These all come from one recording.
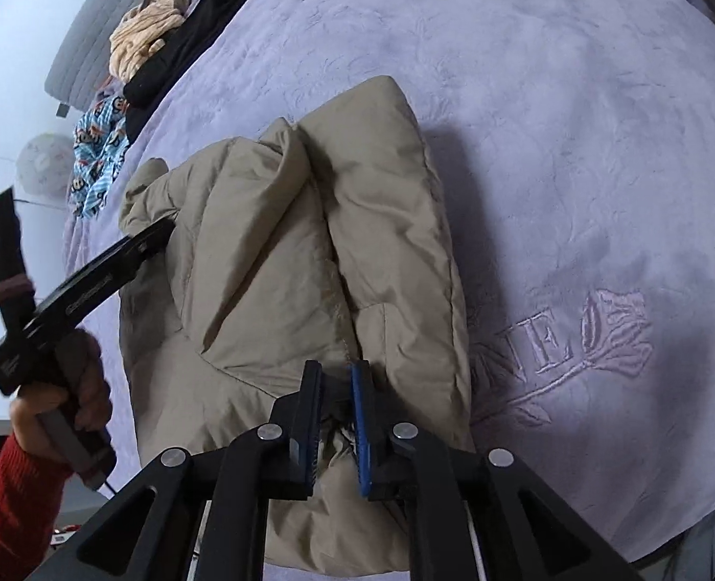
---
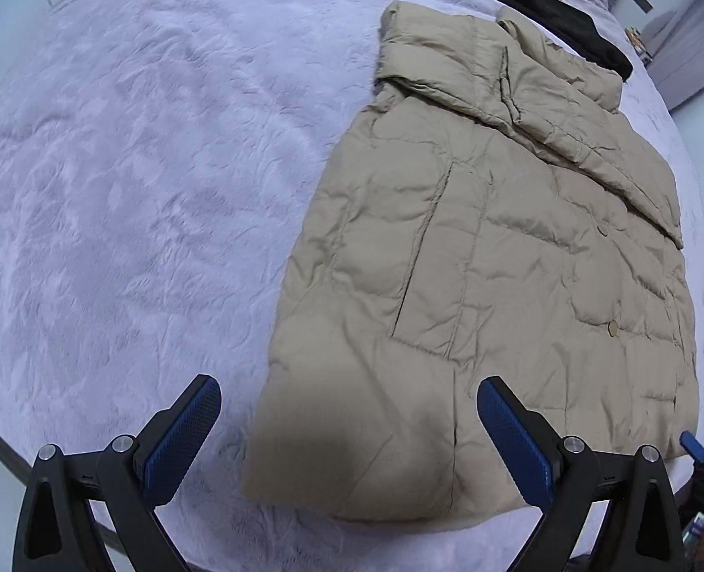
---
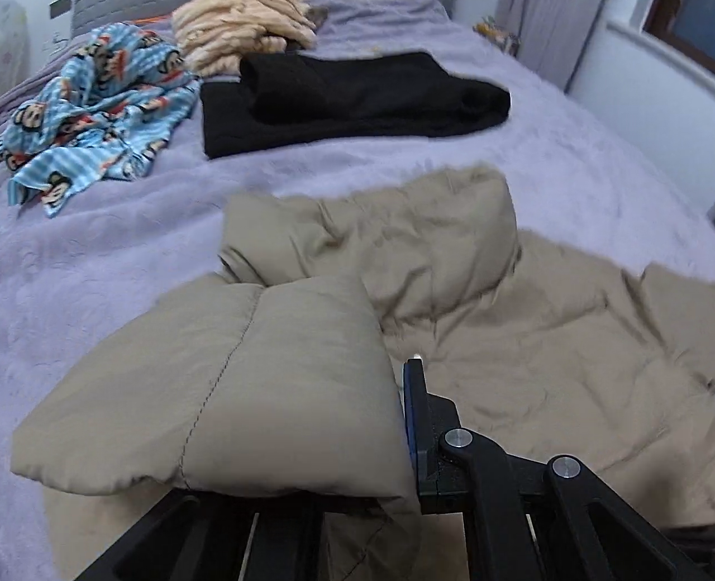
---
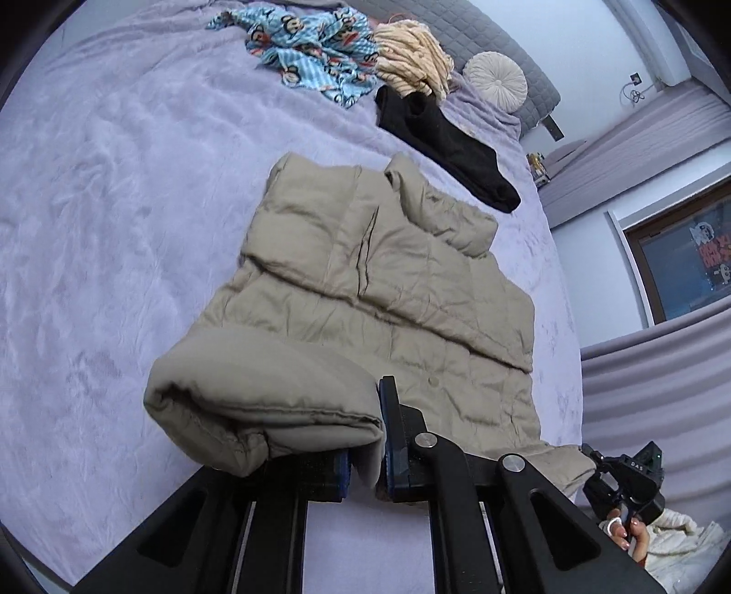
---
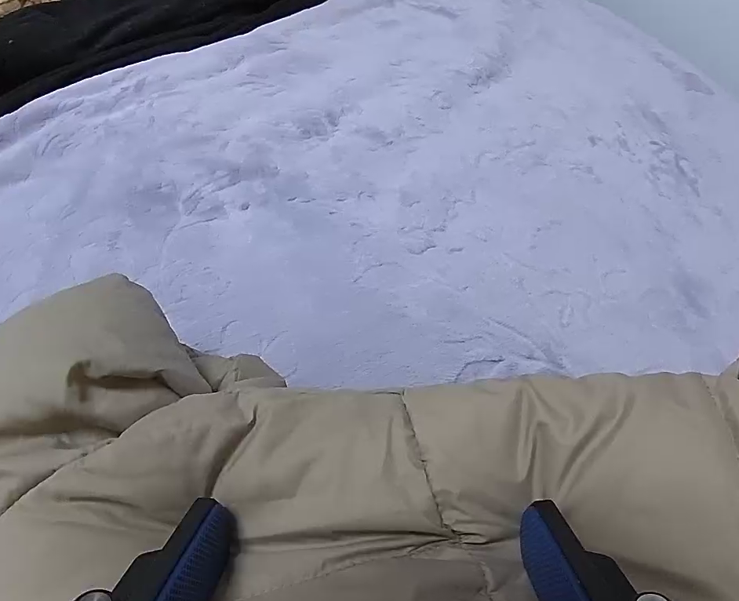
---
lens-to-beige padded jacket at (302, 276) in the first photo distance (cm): 15.0
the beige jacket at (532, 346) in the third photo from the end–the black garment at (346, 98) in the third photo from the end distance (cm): 39.9
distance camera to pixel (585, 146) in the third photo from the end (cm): 50.4
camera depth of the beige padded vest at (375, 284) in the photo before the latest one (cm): 32.7
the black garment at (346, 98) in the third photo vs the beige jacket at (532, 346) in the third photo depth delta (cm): 19.4
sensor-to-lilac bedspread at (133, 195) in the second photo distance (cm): 19.0
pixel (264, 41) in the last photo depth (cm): 41.6
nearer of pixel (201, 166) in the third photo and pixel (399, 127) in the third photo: pixel (201, 166) in the third photo
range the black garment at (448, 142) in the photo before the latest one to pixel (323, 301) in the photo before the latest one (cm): 58.5
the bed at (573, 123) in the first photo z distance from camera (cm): 13.7
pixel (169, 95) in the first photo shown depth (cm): 48.6
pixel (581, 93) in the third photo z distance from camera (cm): 110.6
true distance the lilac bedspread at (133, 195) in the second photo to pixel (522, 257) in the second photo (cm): 29.8
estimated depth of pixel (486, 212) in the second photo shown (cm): 21.4
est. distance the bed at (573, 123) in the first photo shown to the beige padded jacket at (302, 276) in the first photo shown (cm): 18.5
